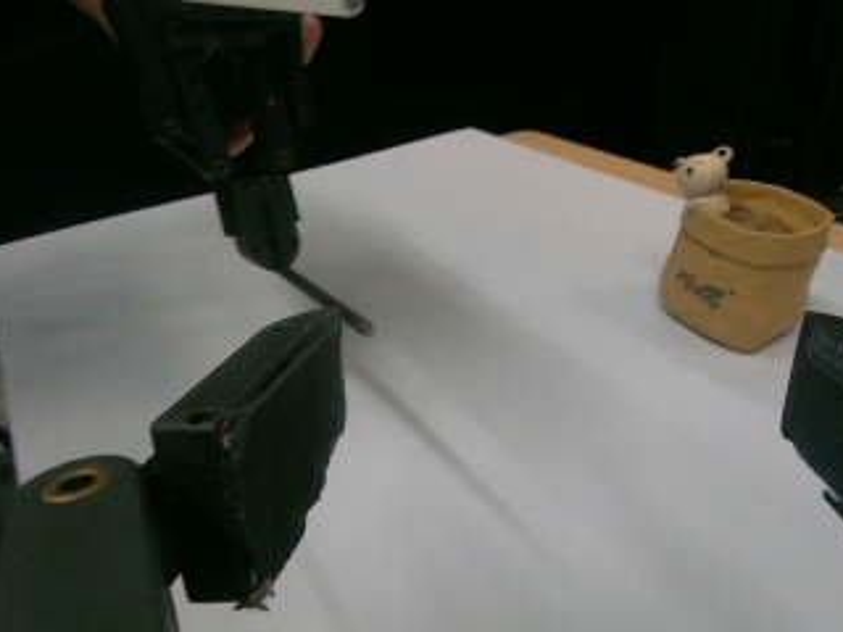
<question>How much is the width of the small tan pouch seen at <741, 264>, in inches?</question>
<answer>3.0 inches.</answer>
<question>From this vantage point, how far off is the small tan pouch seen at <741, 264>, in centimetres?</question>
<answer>30.5 centimetres.</answer>
